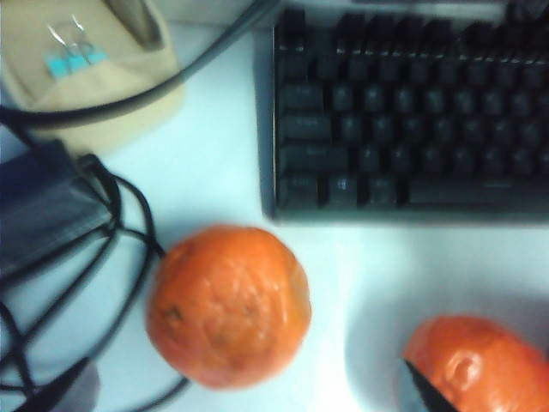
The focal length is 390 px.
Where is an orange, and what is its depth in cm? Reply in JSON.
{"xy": [229, 311], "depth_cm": 16.1}
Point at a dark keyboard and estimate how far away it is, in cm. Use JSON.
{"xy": [408, 116], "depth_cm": 24.3}
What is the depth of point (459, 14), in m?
0.274
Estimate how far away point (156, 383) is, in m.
0.215
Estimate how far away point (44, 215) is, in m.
0.198
